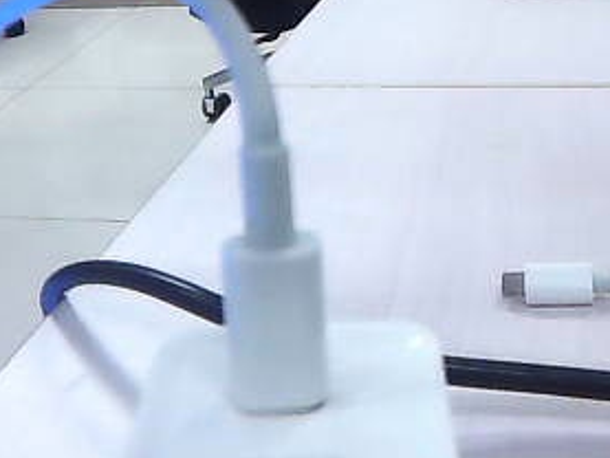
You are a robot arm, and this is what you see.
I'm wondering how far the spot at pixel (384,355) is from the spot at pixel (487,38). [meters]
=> 0.385 m.
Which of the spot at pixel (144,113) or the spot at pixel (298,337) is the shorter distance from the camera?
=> The spot at pixel (298,337).
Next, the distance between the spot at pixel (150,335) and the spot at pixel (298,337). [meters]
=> 0.212 m.
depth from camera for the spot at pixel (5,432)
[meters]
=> 0.282 m.
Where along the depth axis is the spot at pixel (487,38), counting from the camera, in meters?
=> 0.474 m.
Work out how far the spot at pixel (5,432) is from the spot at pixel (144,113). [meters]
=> 2.066 m.
